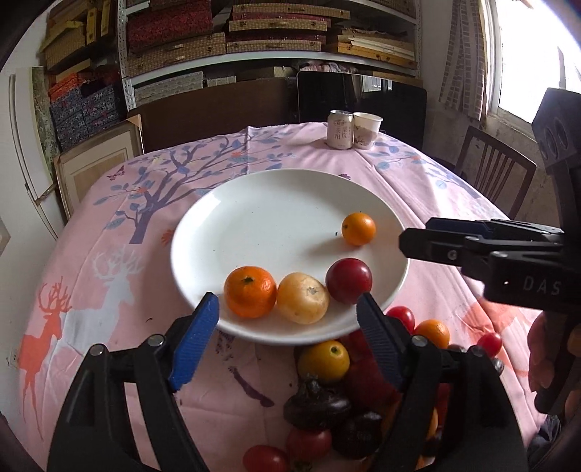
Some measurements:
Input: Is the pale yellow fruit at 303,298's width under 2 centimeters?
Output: no
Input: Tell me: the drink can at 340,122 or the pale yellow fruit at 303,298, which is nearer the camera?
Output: In the comparison between the drink can at 340,122 and the pale yellow fruit at 303,298, the closer to the camera is the pale yellow fruit.
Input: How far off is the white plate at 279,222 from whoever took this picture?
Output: The white plate at 279,222 appears at a camera distance of 28.5 centimeters.
